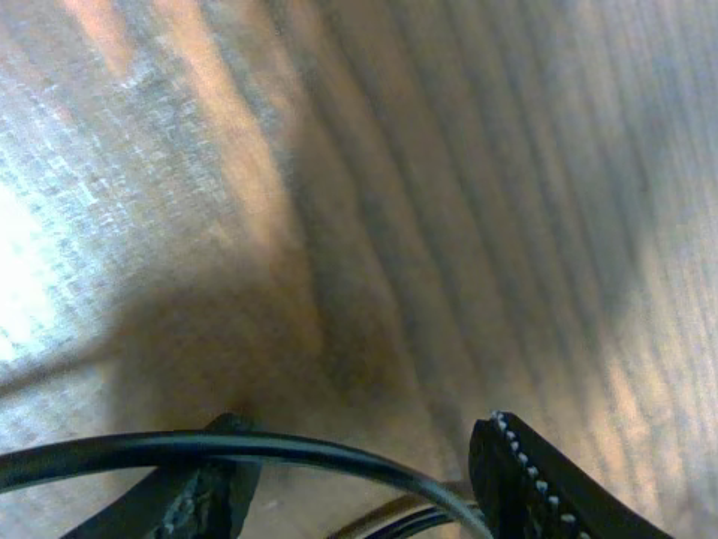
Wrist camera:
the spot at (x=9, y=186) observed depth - 77 millimetres
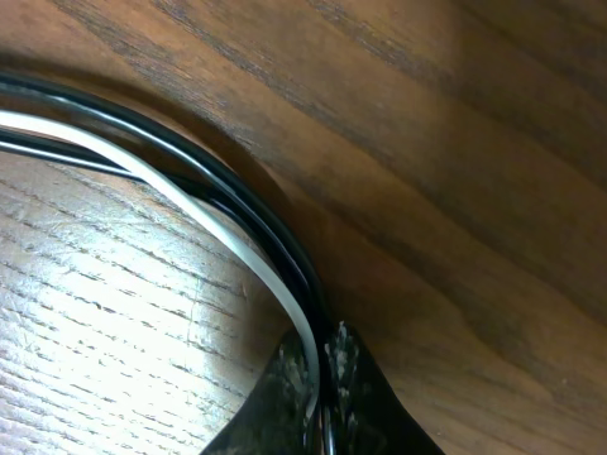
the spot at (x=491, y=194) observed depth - 91 millimetres
